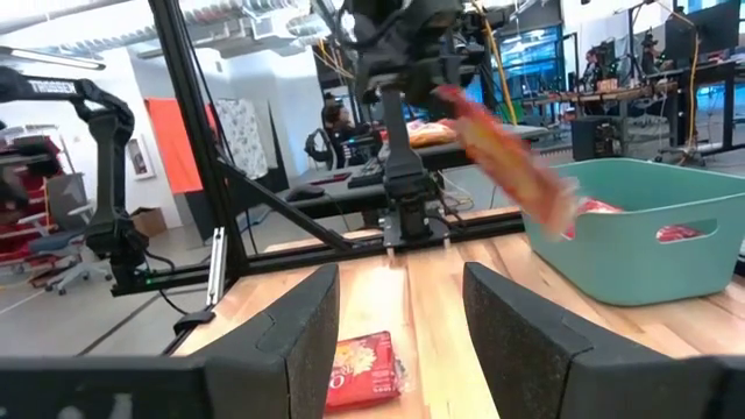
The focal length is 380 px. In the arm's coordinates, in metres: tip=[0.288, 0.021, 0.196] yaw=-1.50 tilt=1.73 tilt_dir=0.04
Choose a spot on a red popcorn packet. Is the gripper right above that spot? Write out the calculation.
Red popcorn packet: at (363, 383)
Going straight down, the gripper lands: below the image
Offset right in the image ~ -0.049 m
Offset up in the image ~ 0.231 m
Image right, in the arm's axes = (cos(yaw), sin(yaw)) = (cos(-1.50), sin(-1.50)) = (0.071, -0.997)
Image up, in the arm's axes = (-sin(yaw), cos(yaw)) = (0.997, 0.071)
Move = offset right * image right + offset up * image up = -0.049 * (0.071, -0.997) + 0.231 * (0.997, 0.071) = (0.227, 0.065) m
New position = tip + move = (0.288, 0.021) + (0.227, 0.065) = (0.515, 0.086) m
Length of the move = sqrt(0.227**2 + 0.065**2) = 0.236 m
Lined up (within 0.02 m)? 0.236 >= 0.02, so no
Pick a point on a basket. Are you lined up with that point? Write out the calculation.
Basket: at (630, 269)
Going straight down, the gripper lands: below the image
Offset right in the image ~ 0.248 m
Offset up in the image ~ 0.273 m
Image right, in the arm's axes = (cos(yaw), sin(yaw)) = (cos(-1.50), sin(-1.50)) = (0.071, -0.997)
Image up, in the arm's axes = (-sin(yaw), cos(yaw)) = (0.997, 0.071)
Move = offset right * image right + offset up * image up = 0.248 * (0.071, -0.997) + 0.273 * (0.997, 0.071) = (0.290, -0.228) m
New position = tip + move = (0.288, 0.021) + (0.290, -0.228) = (0.578, -0.207) m
Length of the move = sqrt(0.290**2 + (-0.228)**2) = 0.369 m
Lined up (within 0.02 m)? 0.369 >= 0.02, so no
